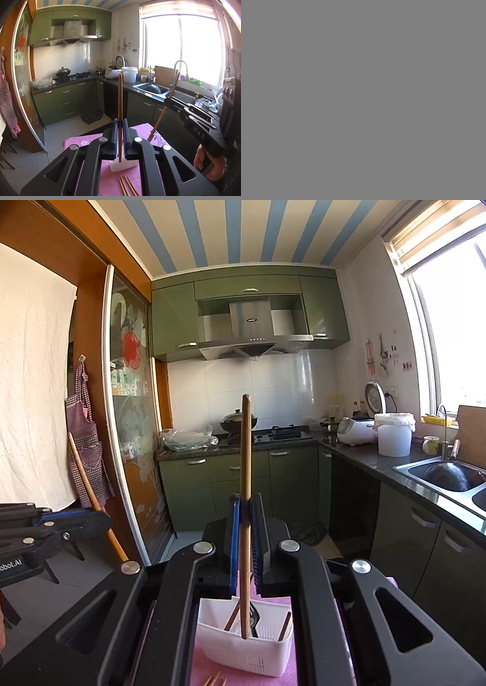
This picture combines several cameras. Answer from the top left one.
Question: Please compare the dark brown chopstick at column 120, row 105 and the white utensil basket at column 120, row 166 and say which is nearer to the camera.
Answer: The dark brown chopstick

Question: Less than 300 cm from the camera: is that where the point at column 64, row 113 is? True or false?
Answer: True

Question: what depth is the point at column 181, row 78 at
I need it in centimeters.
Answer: Around 102.3 cm

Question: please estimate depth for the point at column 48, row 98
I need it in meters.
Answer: Around 1.238 m

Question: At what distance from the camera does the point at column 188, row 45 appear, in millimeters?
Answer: Around 867 mm

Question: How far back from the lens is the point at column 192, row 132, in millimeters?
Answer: Around 88 mm

